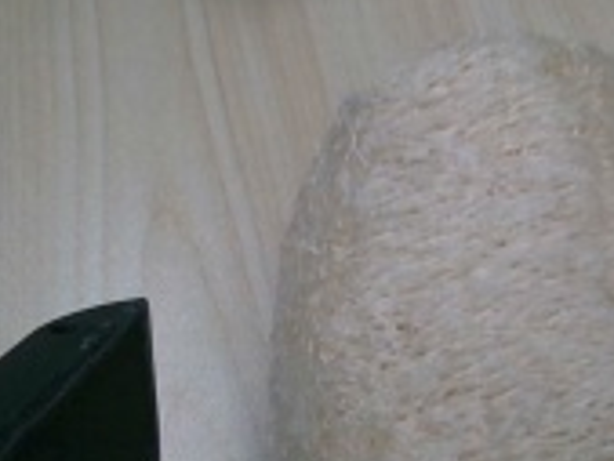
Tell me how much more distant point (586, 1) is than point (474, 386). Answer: 9.6 cm.
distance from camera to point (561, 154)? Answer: 7.9 cm.
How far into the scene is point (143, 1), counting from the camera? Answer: 19.1 cm.
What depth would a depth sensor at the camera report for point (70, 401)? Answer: 7.3 cm.
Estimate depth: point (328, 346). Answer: 8.4 cm.
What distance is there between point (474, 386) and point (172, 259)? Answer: 9.2 cm.
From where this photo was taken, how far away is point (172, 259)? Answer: 15.3 cm.
